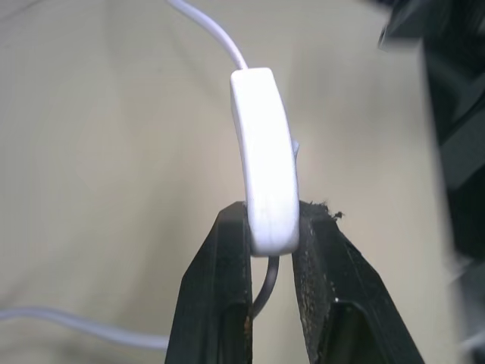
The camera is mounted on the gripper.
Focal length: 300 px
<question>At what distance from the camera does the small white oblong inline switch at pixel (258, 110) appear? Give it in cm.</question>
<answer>I'd say 8.7cm.</answer>
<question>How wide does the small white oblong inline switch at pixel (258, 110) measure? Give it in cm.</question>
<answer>About 1.5cm.</answer>
